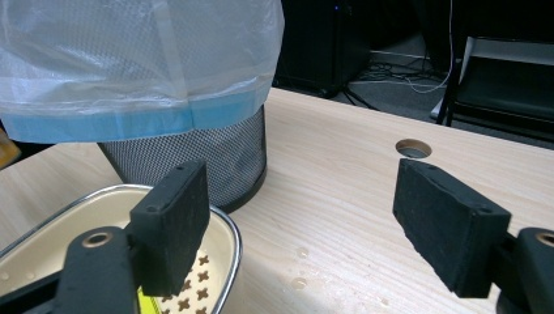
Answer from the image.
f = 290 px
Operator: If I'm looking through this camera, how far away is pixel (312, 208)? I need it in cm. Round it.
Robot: 35 centimeters
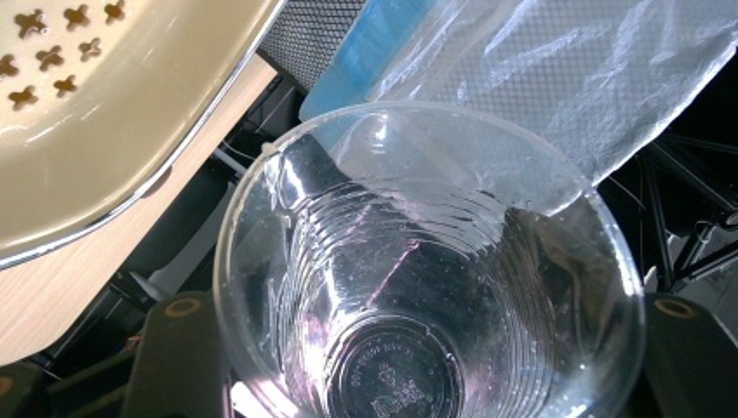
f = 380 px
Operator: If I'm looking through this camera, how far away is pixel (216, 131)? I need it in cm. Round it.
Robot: 45 centimeters
